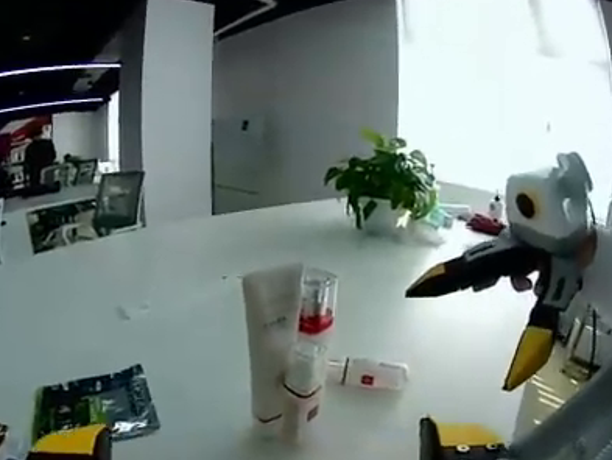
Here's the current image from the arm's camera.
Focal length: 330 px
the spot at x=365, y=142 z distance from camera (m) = 2.74
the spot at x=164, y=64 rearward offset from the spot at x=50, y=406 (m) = 2.20
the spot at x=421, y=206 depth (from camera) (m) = 1.11
